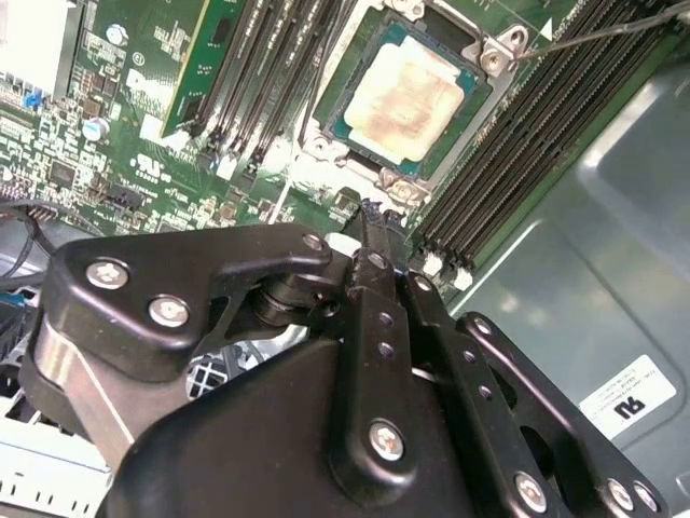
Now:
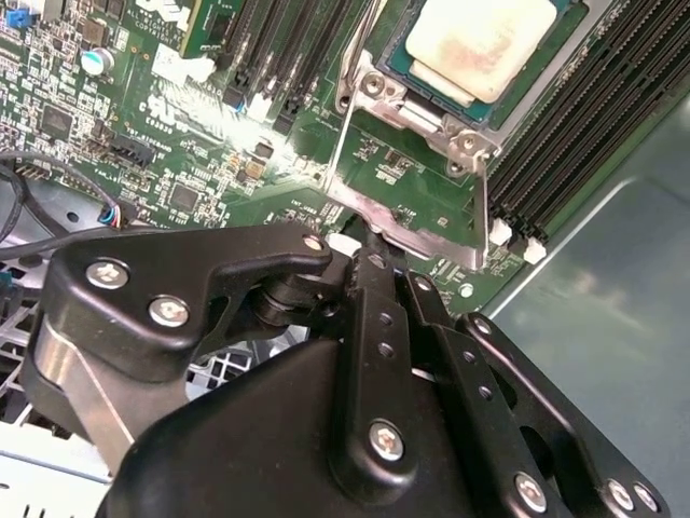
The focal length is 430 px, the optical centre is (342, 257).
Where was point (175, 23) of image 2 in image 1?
[158, 99]
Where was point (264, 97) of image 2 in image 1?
[231, 158]
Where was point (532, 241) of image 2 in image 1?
[461, 271]
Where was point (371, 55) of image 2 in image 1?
[318, 123]
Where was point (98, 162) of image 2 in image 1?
[97, 205]
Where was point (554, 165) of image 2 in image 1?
[478, 208]
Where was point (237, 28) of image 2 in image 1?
[207, 106]
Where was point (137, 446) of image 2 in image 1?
on the gripper
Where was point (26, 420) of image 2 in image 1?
[38, 420]
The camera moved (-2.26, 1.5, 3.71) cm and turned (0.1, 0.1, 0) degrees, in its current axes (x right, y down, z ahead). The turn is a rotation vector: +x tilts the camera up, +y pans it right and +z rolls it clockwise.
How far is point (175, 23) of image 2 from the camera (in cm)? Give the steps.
Same point in image 1: (158, 99)
Lens distortion: small
With the camera's turn undone = (158, 99) rotated by (-0.1, -0.1, 0) degrees = (157, 100)
Shift in y = 100 - 23 = 77 px
Pixels from centre = 100 - 257 = -157 px
Depth = (focal length * move down - pixels from centre * move ahead) / shift = (430 * 1.5 - (-157) * 3.71) / 77 = (645 - (-582.47)) / 77 = 1227.47 / 77 = 15.9 cm
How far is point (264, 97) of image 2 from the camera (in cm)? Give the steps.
Same point in image 1: (231, 158)
Lens distortion: small
With the camera's turn undone = (231, 158) rotated by (-0.1, -0.1, 0) degrees = (230, 159)
Shift in y = 159 - 97 = 62 px
Pixels from centre = 159 - 257 = -98 px
Depth = (focal length * move down - pixels from centre * move ahead) / shift = (430 * 1.5 - (-98) * 3.71) / 62 = (645 - (-363.58)) / 62 = 1008.58 / 62 = 16.3 cm
